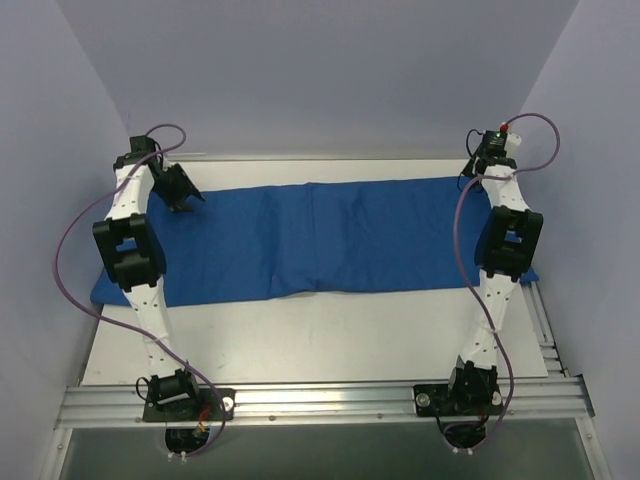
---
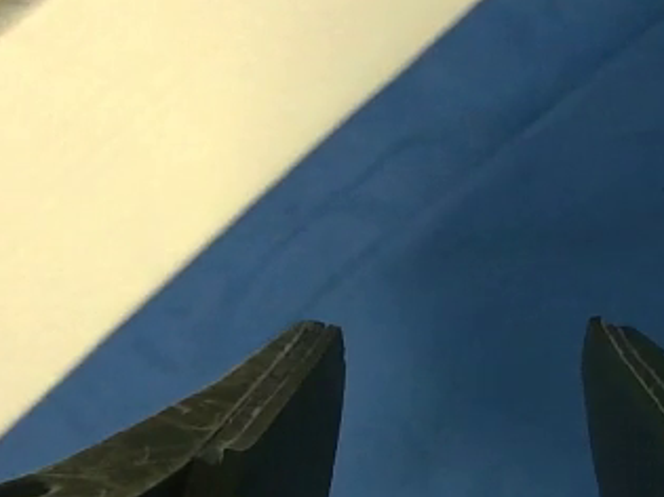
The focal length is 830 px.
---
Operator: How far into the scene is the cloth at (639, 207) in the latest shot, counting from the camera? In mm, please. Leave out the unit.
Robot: 180
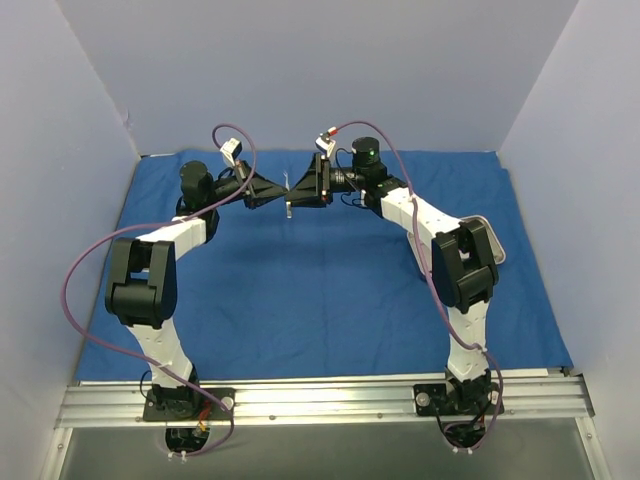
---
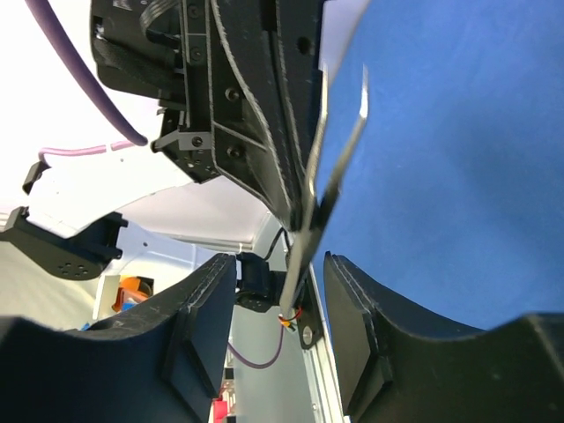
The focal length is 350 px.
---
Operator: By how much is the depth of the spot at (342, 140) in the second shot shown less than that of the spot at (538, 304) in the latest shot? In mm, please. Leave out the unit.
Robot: 61
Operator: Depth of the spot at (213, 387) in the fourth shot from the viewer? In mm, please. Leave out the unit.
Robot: 104
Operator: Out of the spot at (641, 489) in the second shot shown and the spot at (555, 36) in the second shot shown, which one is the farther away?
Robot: spot at (555, 36) in the second shot shown
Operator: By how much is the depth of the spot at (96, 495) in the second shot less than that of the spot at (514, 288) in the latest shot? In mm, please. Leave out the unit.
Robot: 201
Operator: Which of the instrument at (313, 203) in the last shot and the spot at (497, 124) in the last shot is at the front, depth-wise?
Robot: instrument at (313, 203) in the last shot
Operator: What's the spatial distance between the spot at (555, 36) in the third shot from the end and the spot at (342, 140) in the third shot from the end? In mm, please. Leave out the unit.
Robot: 55
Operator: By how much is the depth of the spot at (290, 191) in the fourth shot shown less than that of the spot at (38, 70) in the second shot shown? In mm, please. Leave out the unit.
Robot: 88
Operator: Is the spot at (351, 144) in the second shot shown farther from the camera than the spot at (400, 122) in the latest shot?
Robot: No
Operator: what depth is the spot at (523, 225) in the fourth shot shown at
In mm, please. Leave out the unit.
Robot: 278
